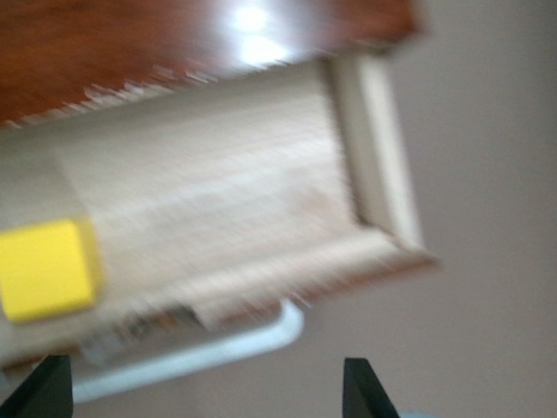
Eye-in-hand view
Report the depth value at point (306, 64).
328 mm

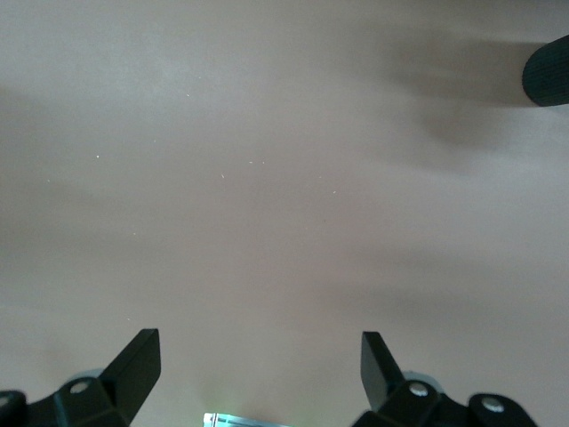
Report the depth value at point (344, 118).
568 mm

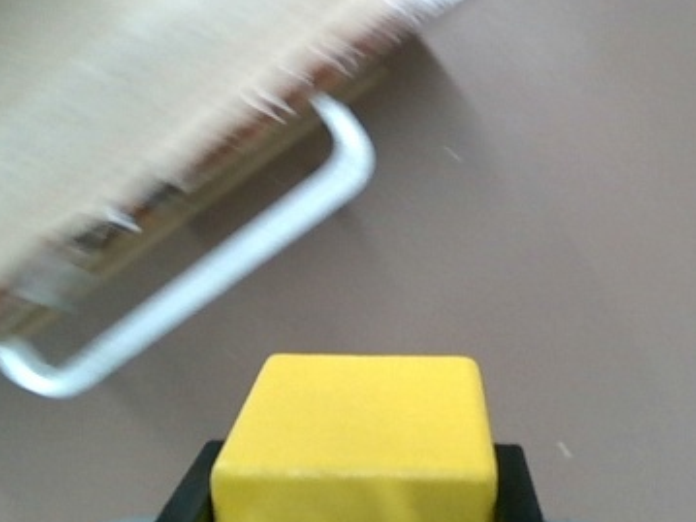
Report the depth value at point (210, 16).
312 mm

